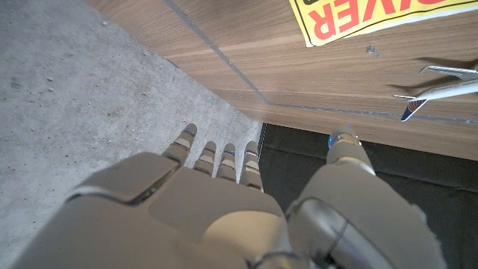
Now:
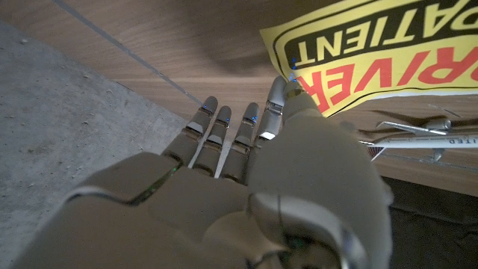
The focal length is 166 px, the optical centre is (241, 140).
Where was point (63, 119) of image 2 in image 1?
[129, 90]
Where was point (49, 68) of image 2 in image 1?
[120, 46]
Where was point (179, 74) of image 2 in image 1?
[229, 41]
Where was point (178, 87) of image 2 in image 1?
[224, 57]
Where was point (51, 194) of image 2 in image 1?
[121, 151]
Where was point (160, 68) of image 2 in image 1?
[213, 37]
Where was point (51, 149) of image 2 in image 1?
[121, 114]
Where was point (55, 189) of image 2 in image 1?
[124, 147]
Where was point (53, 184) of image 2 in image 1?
[123, 143]
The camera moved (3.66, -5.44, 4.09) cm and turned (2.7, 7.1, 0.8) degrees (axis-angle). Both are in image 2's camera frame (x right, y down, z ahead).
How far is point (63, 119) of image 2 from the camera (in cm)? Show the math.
Match in image 1: (129, 90)
Lens distortion: small
Corrected for the turn = (129, 90) rotated by (-2.7, -7.1, -0.8) degrees = (97, 96)
Disparity in x = 97 - 63 = 34 px
Pixels from centre = 97 - 241 = -144 px
Depth = (focal length × move right - pixels from centre × move ahead) / disparity = (166 × 3.66 - (-144) × 4.09) / 34 = (607.56 - (-588.96)) / 34 = 1196.52 / 34 = 35.2 cm
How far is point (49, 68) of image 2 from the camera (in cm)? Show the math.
Match in image 1: (120, 46)
Lens distortion: small, but non-square pixels can throw off triangulation
Estimated depth ≈ 32.0 cm
